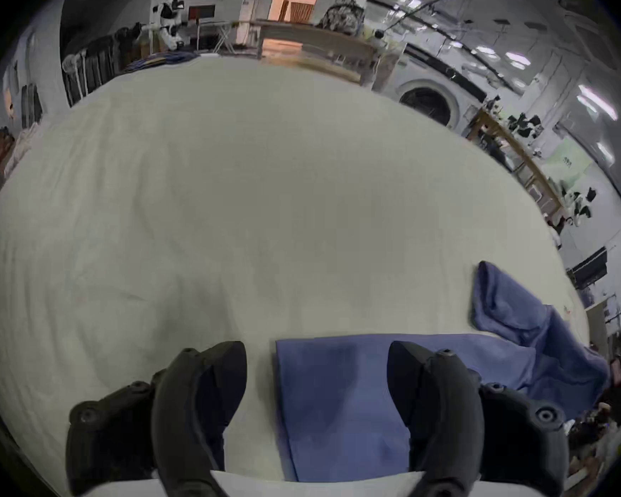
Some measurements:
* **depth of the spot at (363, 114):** 353 millimetres.
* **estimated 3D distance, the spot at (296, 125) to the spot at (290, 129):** 16 millimetres.
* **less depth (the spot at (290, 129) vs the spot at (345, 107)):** The spot at (290, 129).
